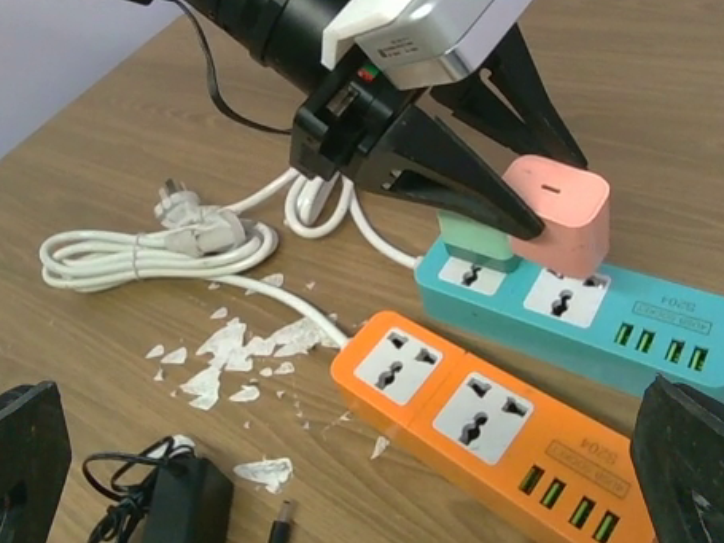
The orange power strip at pixel 543,464 reaches the teal power strip at pixel 618,325 after moving, by the camera's directions, 5 cm to the right, 5 cm up and 4 cm forward.
The gripper backs away from the pink plug by moving to the left.
Sliding the orange power strip at pixel 543,464 over to the pink plug would move it in the image in this vertical direction: up.
